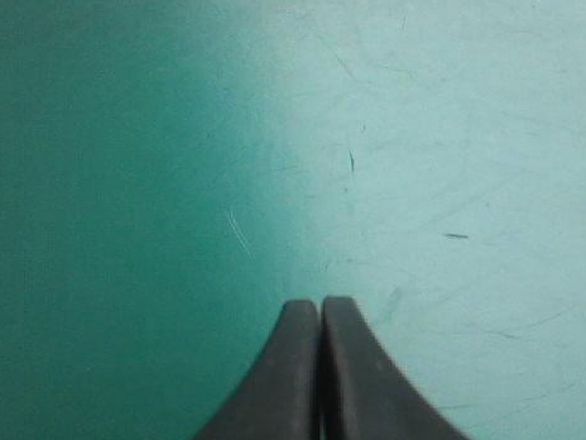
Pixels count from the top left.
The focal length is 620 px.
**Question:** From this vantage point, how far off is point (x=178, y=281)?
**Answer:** 246mm

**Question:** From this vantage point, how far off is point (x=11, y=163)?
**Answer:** 263mm

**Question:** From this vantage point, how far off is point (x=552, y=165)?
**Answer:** 247mm

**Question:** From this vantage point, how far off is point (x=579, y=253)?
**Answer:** 238mm

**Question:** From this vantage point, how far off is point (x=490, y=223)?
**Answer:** 243mm

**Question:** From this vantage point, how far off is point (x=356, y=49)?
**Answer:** 266mm

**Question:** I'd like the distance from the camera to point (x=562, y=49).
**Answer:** 259mm

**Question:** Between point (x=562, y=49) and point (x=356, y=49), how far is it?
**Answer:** 87mm

